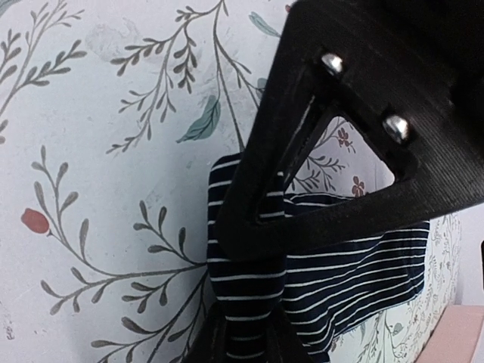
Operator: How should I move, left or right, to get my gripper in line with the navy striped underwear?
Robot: right
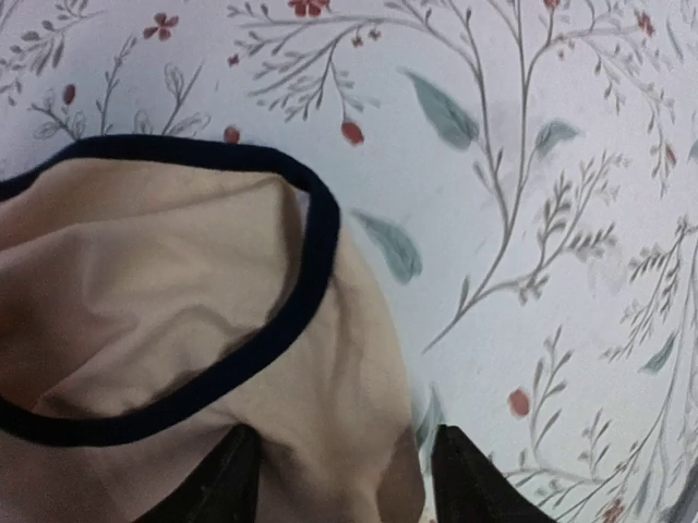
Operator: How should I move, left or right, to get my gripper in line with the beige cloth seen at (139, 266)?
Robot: left
